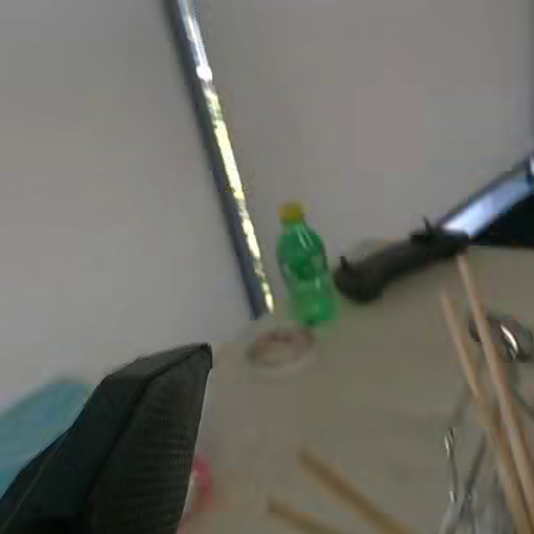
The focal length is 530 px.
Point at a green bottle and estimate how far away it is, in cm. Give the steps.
Pixel: (301, 250)
Endpoints: (289, 203), (317, 325)
Size in the image = sqrt((317 - 289)**2 + (325 - 203)**2) = 125 px
Actual size ~ 16.0 cm
Distance from the camera = focal length * actual size / size in the image = 530 * 16.0 / 125 = 67.8 cm
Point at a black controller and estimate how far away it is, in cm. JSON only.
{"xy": [362, 279], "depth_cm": 72.1}
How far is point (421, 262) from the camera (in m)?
0.78
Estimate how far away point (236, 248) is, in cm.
99.0
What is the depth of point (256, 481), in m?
0.46
